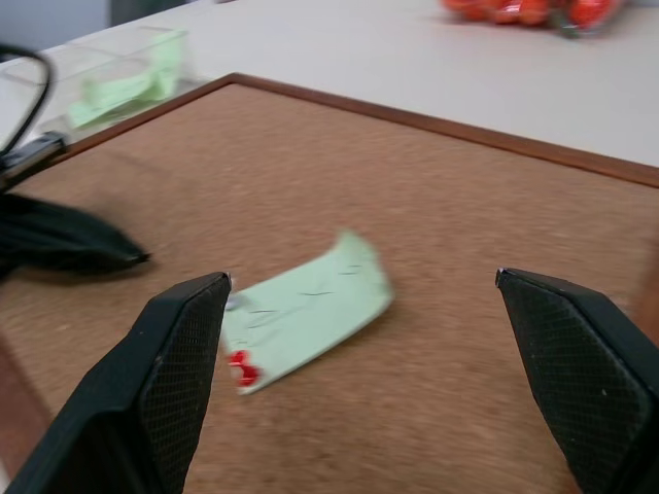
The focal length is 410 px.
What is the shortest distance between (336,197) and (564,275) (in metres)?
0.122

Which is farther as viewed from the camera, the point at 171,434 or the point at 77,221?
the point at 77,221

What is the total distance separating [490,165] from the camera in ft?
0.804

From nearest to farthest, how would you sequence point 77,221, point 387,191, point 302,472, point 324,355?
point 302,472 → point 324,355 → point 77,221 → point 387,191

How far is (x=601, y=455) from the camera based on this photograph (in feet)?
0.210

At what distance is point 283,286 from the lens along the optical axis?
7.35 inches

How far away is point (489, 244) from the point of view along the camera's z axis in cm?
19.3

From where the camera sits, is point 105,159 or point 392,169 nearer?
point 392,169

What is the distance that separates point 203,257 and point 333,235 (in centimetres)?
6.8

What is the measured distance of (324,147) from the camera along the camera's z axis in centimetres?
28.1

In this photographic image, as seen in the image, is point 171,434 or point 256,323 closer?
point 171,434

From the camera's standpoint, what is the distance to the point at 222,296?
0.097 meters

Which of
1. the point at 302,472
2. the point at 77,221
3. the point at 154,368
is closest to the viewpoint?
the point at 154,368

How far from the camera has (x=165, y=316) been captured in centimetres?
7.1

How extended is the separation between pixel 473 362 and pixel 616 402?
90 millimetres

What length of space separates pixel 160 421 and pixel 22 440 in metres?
0.124

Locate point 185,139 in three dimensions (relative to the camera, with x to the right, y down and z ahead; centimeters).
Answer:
(-10.7, -8.4, 31.5)

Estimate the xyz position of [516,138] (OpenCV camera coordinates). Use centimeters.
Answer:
(12.6, -7.1, 26.4)

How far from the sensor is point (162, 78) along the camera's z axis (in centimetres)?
40.6

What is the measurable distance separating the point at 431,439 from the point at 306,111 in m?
0.269

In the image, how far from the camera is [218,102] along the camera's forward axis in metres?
0.366

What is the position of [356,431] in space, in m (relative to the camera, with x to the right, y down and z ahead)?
(0.011, 0.062, 0.134)

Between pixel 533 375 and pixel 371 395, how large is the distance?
69mm
